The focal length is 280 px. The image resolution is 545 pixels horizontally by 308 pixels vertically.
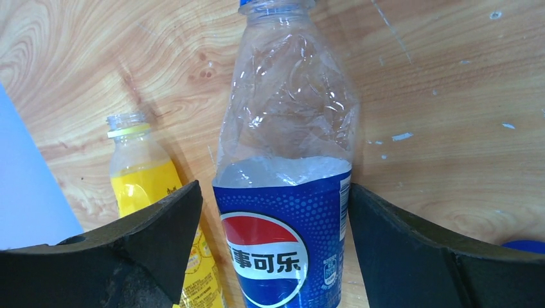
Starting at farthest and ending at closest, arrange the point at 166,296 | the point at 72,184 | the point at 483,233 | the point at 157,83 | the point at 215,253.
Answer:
the point at 72,184 → the point at 215,253 → the point at 157,83 → the point at 483,233 → the point at 166,296

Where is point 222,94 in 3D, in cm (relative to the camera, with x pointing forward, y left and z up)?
(17.6, 3.5, 4.0)

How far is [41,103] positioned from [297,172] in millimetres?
389

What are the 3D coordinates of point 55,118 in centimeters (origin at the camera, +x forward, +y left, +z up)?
(34.2, 27.6, 4.8)

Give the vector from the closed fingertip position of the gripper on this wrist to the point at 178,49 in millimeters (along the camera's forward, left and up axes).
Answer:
(32, 63, 88)

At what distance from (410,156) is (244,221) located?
0.08 metres

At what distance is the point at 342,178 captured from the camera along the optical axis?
12.9 centimetres

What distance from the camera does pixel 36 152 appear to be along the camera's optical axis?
431 millimetres

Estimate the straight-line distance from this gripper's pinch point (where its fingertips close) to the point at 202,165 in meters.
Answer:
0.09

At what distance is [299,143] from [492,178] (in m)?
0.08

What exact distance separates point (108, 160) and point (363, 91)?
29.1 centimetres

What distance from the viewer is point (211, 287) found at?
234 mm

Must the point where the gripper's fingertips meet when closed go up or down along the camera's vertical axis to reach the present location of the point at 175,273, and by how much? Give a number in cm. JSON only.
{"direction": "down", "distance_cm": 2.9}

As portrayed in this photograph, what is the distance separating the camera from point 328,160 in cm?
13.1

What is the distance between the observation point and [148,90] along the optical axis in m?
0.22

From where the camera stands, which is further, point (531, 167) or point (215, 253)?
point (215, 253)

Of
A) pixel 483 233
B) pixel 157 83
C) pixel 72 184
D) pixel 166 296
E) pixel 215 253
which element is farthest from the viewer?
pixel 72 184

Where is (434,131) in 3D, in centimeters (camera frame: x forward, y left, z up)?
(11.8, -6.7, 1.1)

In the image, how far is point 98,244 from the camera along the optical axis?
6.8cm

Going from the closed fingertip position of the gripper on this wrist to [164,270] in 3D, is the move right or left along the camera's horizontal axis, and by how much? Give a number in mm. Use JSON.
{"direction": "left", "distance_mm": 39}

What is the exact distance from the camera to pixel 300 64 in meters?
0.13

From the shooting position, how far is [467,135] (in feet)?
0.37

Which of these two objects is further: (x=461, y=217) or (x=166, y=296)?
(x=461, y=217)

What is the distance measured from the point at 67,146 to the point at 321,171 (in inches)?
14.56

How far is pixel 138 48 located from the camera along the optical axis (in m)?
0.20

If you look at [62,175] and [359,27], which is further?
[62,175]

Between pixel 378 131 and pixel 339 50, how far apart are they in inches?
1.65
